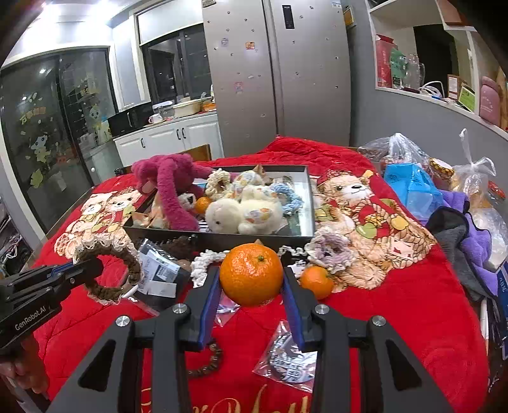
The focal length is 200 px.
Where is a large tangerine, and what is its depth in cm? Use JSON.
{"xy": [251, 273], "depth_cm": 10.2}
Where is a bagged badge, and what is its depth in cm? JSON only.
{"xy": [289, 359], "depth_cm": 14.5}
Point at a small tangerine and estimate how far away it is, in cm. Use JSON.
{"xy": [316, 281], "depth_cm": 18.7}
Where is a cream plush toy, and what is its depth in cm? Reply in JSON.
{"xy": [244, 212], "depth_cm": 24.2}
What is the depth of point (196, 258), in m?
0.239
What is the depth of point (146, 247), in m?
0.216
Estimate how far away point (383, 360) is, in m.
0.042
